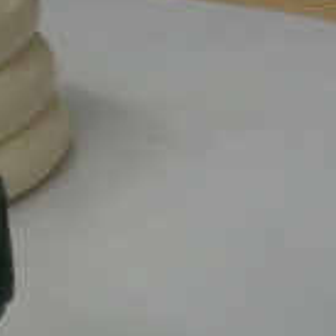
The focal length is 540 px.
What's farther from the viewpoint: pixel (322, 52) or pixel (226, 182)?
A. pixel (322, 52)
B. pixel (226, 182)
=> A.
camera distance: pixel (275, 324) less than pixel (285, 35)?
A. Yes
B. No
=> A.
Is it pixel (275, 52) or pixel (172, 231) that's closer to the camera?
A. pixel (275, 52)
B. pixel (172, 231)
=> B.
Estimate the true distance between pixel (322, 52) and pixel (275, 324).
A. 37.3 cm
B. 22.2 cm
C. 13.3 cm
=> B.
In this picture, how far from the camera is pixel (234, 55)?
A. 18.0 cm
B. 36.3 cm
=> B.
